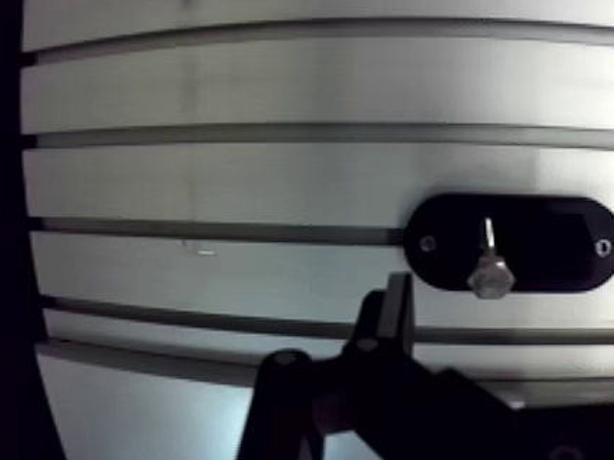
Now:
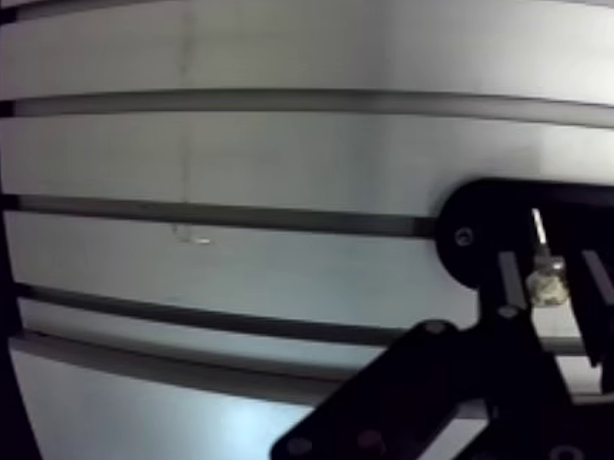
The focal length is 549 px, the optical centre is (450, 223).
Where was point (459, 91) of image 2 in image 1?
[421, 120]
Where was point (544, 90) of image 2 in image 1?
[494, 116]
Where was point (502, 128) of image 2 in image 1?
[458, 151]
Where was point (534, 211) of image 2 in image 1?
[487, 220]
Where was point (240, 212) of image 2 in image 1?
[239, 228]
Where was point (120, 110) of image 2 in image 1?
[132, 142]
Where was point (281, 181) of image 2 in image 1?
[274, 201]
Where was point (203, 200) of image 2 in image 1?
[207, 218]
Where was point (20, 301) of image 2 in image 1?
[45, 311]
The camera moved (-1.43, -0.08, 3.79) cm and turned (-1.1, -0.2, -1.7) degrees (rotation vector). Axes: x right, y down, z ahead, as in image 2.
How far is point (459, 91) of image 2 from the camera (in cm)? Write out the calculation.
Same point in image 1: (421, 120)
Lens distortion: small
Corrected for the turn = (421, 120) rotated by (1.1, 0.2, 1.7) degrees = (426, 108)
Parallax in x = 426 − 459 = -33 px
Pixels from centre = 426 − 450 = -24 px
Depth = (focal length × move right − pixels from centre × move ahead) / parallax = (549 × (-1.43) − (-24) × 3.79) / (-33) = (-785.07 − (-90.96)) / (-33) = -694.11 / (-33) = 21.0 cm
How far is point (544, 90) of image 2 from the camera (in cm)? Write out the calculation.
Same point in image 1: (494, 116)
Lens distortion: small
Corrected for the turn = (494, 116) rotated by (1.1, 0.2, 1.7) degrees = (499, 106)
Parallax in x = 499 − 544 = -45 px
Pixels from centre = 499 − 450 = 49 px
Depth = (focal length × move right − pixels from centre × move ahead) / parallax = (549 × (-1.43) − 49 × 3.79) / (-45) = (-785.07 − 185.71) / (-45) = -970.78 / (-45) = 21.6 cm
